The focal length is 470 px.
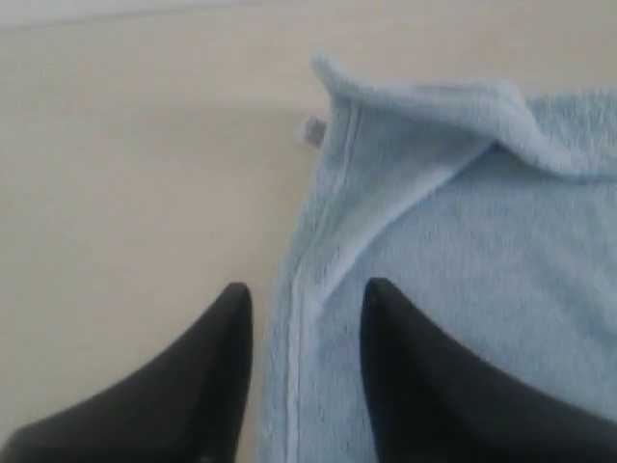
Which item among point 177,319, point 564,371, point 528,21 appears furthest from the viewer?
point 528,21

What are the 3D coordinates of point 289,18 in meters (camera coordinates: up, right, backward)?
(0.171, -0.015, -0.428)

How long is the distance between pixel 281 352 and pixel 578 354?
158 mm

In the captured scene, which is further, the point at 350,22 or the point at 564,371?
the point at 350,22

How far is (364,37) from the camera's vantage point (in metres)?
0.40

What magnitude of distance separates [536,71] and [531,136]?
2.73 inches

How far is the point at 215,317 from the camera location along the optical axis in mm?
94

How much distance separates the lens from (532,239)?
0.28 meters

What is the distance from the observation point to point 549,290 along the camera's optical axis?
10.41 inches

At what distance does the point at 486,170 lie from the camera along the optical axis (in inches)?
12.16

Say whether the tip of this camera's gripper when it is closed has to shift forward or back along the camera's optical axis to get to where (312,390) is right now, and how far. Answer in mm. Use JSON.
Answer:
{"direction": "forward", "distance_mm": 141}

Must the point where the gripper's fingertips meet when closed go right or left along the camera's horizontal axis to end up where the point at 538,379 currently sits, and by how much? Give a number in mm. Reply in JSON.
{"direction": "right", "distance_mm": 113}

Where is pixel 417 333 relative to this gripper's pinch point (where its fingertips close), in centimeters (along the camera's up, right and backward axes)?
(0.9, 1.9, 3.1)

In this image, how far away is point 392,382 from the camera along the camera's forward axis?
86 millimetres

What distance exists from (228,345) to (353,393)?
0.625 feet

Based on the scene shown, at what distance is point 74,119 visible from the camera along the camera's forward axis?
419 millimetres

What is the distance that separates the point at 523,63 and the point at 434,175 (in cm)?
11.9

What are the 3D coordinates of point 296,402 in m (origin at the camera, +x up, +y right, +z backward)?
(-0.105, -0.006, -0.259)

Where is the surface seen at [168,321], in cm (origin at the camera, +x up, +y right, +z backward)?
(-7.2, -9.0, -30.8)

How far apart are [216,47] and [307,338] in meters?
0.28

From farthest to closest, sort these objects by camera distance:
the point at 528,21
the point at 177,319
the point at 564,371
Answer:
1. the point at 528,21
2. the point at 177,319
3. the point at 564,371

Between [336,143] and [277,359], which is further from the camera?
[336,143]

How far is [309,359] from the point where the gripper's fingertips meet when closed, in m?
0.16

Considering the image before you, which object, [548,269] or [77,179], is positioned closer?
[548,269]

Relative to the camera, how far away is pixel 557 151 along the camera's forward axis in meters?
0.31

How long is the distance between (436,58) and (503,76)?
0.173 feet

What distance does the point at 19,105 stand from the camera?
44.2 centimetres
